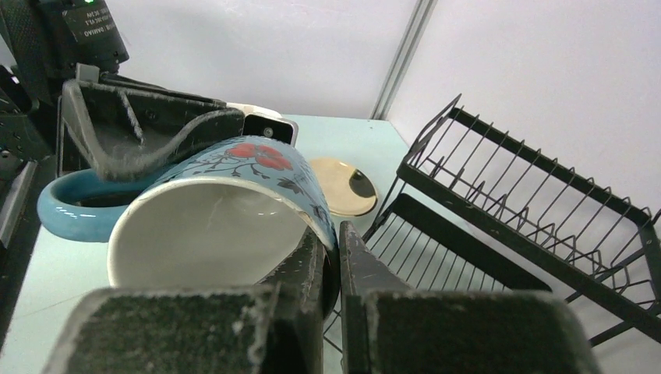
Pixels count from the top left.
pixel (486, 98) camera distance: 63.4 cm
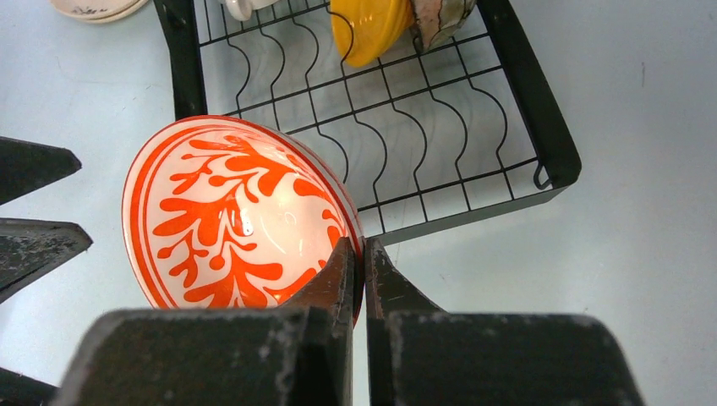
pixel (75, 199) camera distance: 37.6 cm
